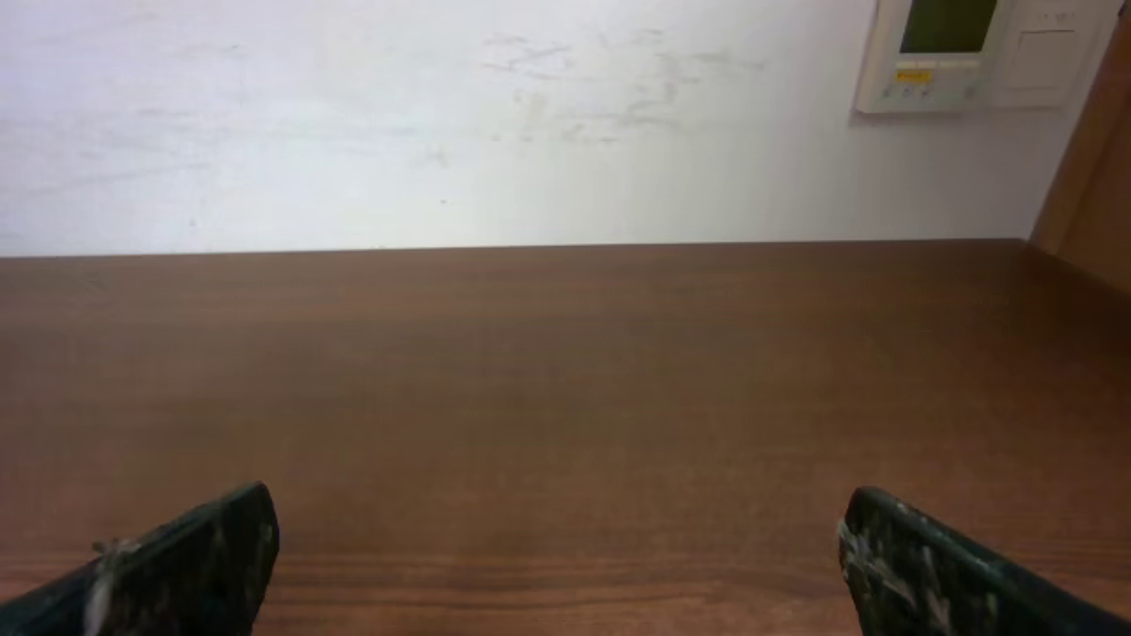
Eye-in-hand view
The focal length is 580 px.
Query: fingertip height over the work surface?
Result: 6.7 inches
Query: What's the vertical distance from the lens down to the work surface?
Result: 9.8 inches
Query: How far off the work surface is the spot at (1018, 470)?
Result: 0.0 inches
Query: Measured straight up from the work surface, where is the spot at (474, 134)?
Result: 4.7 inches
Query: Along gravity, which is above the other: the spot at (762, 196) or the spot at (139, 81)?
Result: The spot at (139, 81)
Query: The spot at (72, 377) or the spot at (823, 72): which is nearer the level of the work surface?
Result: The spot at (72, 377)
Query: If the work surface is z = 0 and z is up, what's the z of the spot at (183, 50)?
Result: 7.8 inches
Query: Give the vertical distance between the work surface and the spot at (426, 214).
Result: 1.6 inches
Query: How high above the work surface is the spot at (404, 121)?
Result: 5.3 inches
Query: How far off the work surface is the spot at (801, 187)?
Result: 2.5 inches
